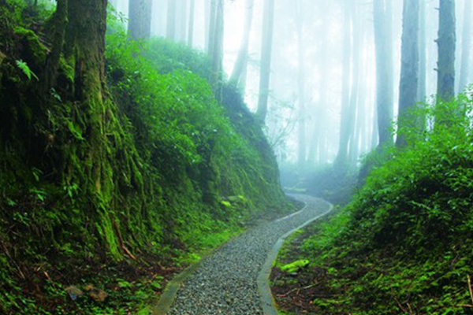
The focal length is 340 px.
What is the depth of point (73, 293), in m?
4.203
